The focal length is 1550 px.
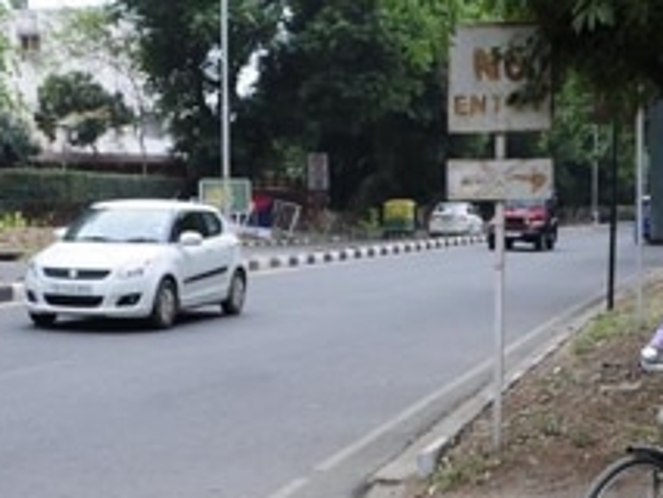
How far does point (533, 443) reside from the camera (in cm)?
907

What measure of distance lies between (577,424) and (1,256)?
26730 millimetres

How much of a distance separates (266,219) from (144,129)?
1760 cm

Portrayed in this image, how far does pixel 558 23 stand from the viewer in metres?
9.52

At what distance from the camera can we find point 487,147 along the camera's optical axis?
59570 mm

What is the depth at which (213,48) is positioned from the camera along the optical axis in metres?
49.7

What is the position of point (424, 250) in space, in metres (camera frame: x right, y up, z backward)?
(2.69, -0.06, -44.77)

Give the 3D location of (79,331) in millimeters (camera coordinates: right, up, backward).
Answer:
(-2815, -925, -17344)

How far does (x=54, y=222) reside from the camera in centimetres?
5056

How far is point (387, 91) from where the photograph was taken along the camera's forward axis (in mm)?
51084

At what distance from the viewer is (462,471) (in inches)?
335

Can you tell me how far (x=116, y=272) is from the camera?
1717cm

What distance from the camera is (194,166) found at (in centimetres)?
5374

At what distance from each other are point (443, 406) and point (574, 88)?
2.66m

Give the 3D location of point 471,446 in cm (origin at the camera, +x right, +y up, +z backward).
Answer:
(83, -118, -920)
